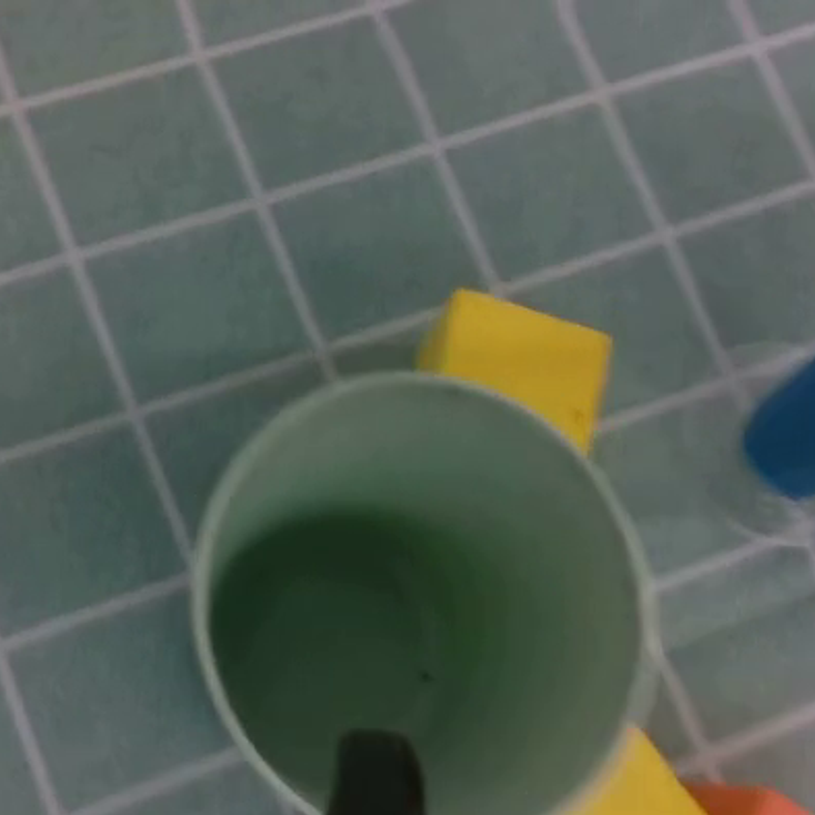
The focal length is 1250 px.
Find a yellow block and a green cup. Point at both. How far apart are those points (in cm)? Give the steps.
Yellow block: at (540, 360), depth ≈ 28.7 cm
Green cup: at (420, 569), depth ≈ 29.7 cm
Offset in the image plane ≈ 5.5 cm
Depth offset = 29.7 − 28.7 = 1.0 cm
Distance = √(offset in the image plane² + depth offset²) = √(5.5² + 1.0²) = 5.6 cm
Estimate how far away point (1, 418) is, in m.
0.30
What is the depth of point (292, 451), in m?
0.25
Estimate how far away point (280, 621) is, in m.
0.30
